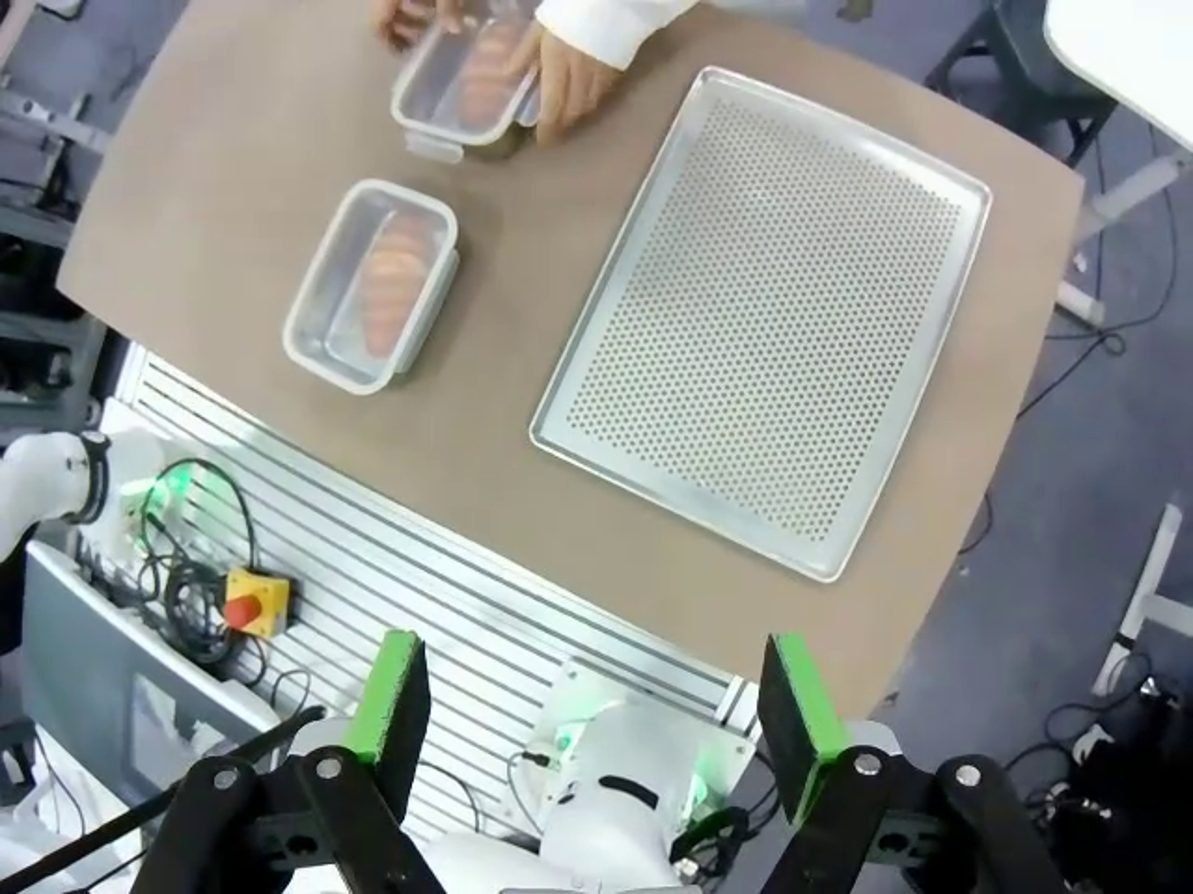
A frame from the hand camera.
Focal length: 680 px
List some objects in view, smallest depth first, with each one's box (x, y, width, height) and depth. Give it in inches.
1. perforated metal tray: [531, 69, 459, 512]; 23.0 in
2. raw sausage: [360, 214, 74, 144]; 23.6 in
3. dark gray chair: [925, 0, 192, 166]; 36.7 in

